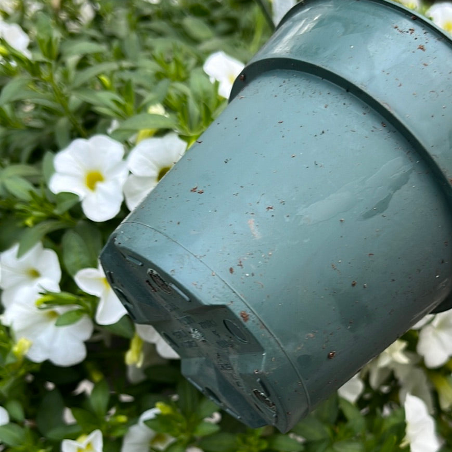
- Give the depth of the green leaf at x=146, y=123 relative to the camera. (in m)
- ~0.298 m
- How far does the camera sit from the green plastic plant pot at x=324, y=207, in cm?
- ~22.1 cm
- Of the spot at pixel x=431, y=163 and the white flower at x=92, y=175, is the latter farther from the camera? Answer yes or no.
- Yes
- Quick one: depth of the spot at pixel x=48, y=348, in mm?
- ~298 mm
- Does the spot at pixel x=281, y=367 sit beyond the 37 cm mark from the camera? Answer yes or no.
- No
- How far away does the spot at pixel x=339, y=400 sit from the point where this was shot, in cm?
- ~32.4 cm
